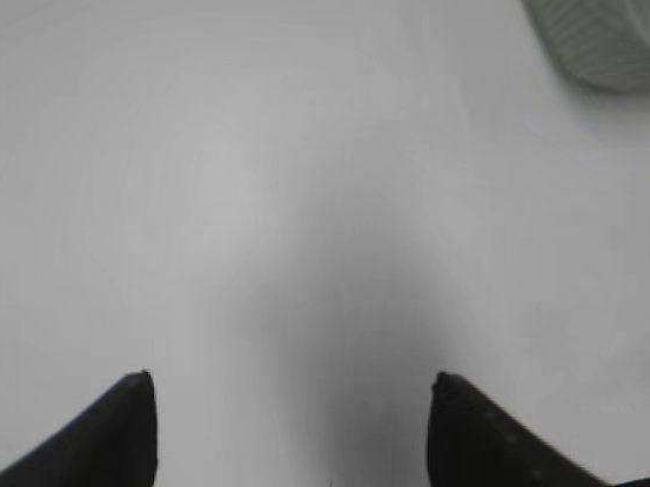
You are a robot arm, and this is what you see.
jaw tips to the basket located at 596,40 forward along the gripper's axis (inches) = 7.1
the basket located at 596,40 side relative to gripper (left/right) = right
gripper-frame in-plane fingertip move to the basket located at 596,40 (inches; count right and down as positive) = 5.5, -2.8
